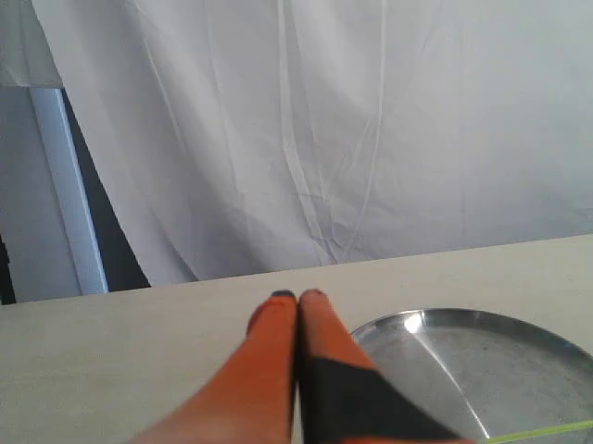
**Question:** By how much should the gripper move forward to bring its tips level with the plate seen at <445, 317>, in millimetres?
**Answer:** 341 millimeters.

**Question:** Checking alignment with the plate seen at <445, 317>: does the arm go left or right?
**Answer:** Right.

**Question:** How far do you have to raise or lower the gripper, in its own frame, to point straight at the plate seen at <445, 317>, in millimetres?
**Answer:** 235 millimeters down.

